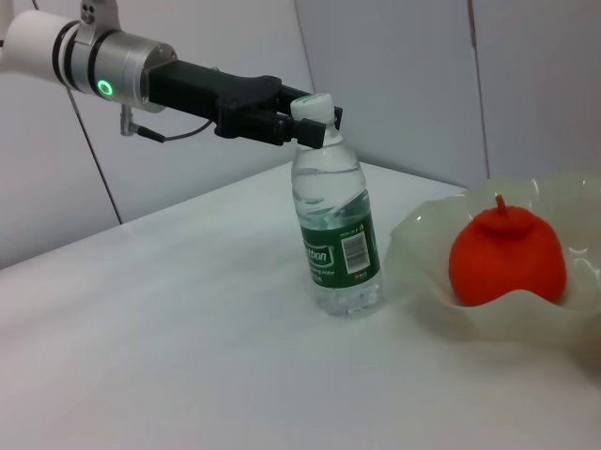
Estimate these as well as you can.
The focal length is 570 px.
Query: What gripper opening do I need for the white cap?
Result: 0.7 inches
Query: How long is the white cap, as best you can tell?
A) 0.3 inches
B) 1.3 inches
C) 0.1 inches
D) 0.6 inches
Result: B
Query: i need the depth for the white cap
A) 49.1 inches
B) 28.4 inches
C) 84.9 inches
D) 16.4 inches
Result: D
